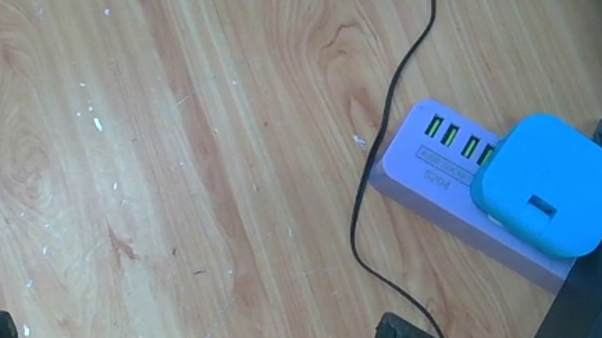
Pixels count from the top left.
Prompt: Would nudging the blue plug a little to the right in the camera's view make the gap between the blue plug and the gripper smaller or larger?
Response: larger

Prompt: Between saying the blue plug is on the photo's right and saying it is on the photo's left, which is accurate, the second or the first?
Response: the first

